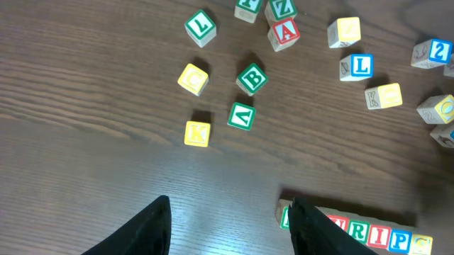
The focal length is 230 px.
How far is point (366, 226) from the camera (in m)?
0.307
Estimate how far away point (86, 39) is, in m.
0.318
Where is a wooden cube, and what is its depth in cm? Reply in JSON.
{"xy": [435, 110], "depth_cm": 30.8}
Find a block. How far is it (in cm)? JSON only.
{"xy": [430, 56], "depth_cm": 30.6}
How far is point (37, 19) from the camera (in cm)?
31.5
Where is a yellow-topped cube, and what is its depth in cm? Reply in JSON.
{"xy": [193, 81], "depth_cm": 29.5}
